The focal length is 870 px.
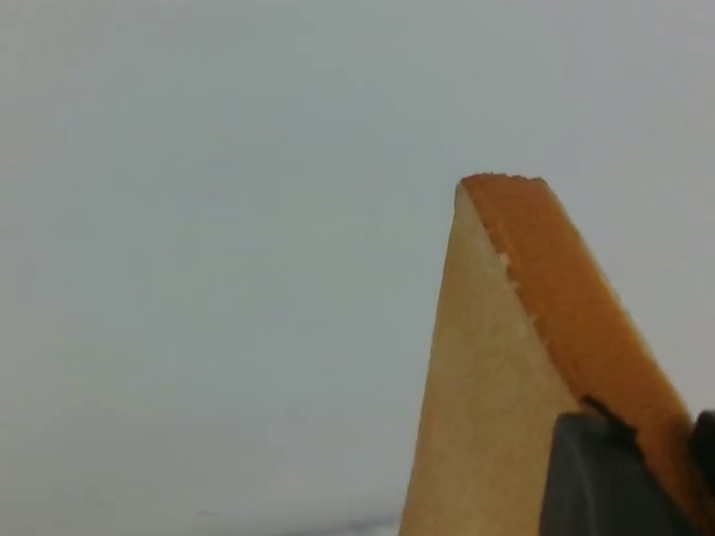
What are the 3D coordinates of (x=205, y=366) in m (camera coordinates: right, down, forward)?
(-0.090, 0.058, 0.515)

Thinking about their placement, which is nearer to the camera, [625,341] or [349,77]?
[625,341]

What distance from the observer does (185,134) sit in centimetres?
42.1

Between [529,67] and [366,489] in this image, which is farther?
[366,489]

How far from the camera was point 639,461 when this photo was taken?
0.10 meters

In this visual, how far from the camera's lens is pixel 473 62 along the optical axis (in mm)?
466

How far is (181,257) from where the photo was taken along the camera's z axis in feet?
1.52

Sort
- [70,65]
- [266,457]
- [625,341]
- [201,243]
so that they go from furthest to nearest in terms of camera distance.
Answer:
1. [266,457]
2. [201,243]
3. [70,65]
4. [625,341]

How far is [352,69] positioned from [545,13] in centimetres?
11.0

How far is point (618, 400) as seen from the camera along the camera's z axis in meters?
0.11

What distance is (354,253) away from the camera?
514 millimetres

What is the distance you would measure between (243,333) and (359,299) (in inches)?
2.95

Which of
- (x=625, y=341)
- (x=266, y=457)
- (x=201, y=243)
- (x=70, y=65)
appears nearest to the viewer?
(x=625, y=341)

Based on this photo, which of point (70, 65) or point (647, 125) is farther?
point (647, 125)

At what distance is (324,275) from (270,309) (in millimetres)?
38

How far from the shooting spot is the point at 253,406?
55.3 centimetres

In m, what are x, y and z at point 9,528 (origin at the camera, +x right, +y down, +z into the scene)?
(-0.208, 0.156, 0.515)

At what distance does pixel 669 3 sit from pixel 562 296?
1.402ft

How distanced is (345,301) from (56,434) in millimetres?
186

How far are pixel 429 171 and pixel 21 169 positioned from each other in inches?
8.73

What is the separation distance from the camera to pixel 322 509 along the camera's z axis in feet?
2.10

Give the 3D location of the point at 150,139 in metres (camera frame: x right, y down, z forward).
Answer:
(-0.100, -0.062, 0.415)

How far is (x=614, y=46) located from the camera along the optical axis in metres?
0.50
